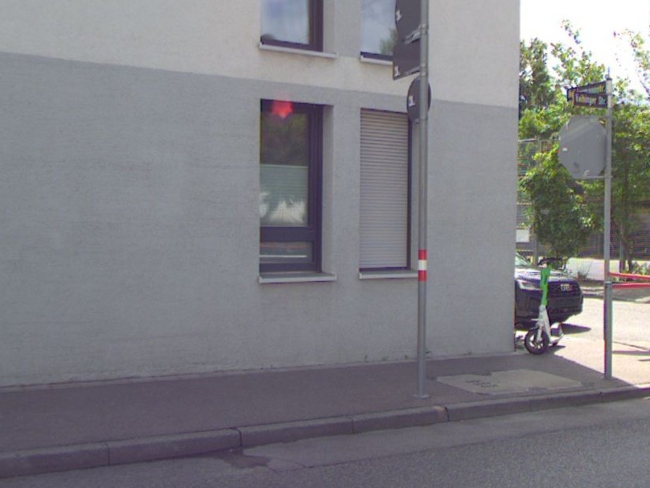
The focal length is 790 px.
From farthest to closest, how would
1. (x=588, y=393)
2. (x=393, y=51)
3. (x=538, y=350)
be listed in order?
(x=538, y=350)
(x=588, y=393)
(x=393, y=51)

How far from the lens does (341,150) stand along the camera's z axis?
862cm

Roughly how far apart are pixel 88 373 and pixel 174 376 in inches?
30.7

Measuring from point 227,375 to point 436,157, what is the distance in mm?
3651

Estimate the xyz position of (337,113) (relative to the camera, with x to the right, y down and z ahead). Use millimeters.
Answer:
(130, -1351, 8545)

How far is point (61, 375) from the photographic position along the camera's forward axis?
23.0ft

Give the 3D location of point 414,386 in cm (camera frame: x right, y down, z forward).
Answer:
(80, 123, 714)

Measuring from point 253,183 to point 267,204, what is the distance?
282mm

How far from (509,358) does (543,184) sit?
17.8 meters

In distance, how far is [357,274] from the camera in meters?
8.75

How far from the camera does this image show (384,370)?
7997 mm

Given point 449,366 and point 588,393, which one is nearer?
point 588,393

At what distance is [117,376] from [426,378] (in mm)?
2977

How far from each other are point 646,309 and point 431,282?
9.33m

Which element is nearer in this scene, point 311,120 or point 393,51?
point 393,51

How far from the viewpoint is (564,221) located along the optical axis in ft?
82.4

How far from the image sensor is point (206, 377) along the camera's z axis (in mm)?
7343

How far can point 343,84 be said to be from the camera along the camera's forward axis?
8598mm

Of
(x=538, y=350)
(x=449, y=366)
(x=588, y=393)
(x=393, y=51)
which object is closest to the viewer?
(x=393, y=51)

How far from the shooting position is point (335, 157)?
337 inches

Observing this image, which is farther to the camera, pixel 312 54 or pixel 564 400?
pixel 312 54

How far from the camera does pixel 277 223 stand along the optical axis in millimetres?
8477

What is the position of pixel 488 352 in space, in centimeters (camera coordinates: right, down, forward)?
(192, 122, 942)
